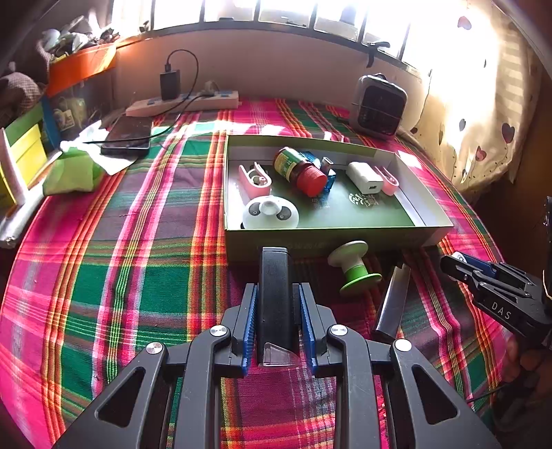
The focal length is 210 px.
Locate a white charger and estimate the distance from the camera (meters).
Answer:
(363, 177), 0.226 meters

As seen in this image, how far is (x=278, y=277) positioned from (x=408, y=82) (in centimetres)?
70.6

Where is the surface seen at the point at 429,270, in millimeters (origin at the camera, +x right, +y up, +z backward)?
(161, -37, -178)

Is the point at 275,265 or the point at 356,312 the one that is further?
the point at 356,312

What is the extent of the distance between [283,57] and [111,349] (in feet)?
2.017

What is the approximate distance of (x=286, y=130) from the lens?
325mm

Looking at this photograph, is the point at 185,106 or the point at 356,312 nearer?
the point at 356,312

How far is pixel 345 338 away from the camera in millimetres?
70

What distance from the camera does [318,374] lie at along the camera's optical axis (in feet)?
0.208

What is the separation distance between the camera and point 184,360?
0.063 m

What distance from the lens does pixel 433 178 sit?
331 mm

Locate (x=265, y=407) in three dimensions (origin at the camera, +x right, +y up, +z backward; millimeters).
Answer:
(-6, -102, -95)

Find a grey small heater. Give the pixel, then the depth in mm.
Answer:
[378,103], 332 mm

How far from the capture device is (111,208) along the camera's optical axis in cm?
17.4

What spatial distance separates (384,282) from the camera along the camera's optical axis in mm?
163

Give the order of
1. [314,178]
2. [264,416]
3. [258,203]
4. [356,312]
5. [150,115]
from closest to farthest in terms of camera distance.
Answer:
[264,416] → [356,312] → [258,203] → [314,178] → [150,115]

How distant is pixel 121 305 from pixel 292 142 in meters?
0.240

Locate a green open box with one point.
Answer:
[331, 237]

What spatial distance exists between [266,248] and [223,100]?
38.8 centimetres

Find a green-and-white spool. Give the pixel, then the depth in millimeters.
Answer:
(355, 267), 141 millimeters

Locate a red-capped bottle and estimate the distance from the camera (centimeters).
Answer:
[299, 171], 20.2 centimeters

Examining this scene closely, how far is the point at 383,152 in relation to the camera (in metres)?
0.262

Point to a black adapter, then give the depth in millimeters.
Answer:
(170, 85), 327 millimeters
